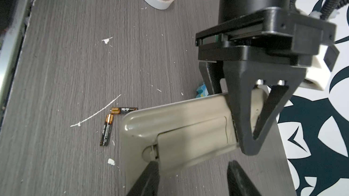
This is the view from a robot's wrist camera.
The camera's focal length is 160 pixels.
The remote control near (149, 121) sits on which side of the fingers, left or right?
left

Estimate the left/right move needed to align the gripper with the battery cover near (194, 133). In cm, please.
right: 0.1 cm

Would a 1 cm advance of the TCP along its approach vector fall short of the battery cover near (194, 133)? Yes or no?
yes

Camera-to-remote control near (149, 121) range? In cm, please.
about 10.7 cm

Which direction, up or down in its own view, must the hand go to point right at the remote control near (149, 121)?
up

